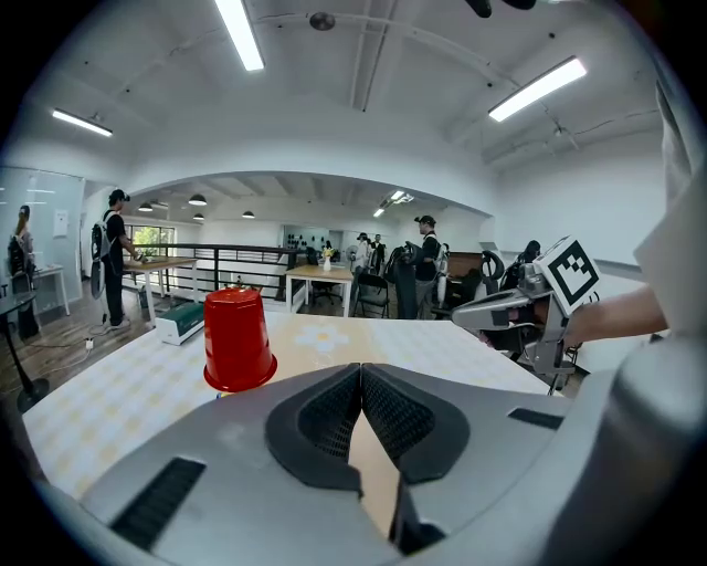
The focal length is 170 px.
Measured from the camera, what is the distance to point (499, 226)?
249.3cm

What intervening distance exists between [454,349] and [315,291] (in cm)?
301.2

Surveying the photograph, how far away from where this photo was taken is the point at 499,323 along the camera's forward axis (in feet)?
0.509

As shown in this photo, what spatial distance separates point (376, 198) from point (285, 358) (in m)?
4.678

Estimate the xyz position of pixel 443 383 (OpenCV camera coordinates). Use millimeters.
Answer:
(44, 52, 74)

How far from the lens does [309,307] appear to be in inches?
112.05

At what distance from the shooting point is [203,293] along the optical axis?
230.6 cm

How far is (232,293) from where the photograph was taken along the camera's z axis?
12.4cm

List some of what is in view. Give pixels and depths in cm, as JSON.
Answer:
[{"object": "upside-down red cup", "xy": [239, 337], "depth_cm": 11.4}]

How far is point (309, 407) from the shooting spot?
0.199ft

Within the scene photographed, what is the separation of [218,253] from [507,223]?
4.964m

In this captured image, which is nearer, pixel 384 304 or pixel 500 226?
pixel 384 304

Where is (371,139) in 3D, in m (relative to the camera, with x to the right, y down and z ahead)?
(0.202, -2.110, 2.012)

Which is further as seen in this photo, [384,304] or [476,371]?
[384,304]

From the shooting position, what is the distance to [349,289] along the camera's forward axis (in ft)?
6.203

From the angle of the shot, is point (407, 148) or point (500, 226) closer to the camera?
point (407, 148)

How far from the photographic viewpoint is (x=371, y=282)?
2211 mm

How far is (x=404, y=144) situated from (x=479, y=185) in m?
1.528
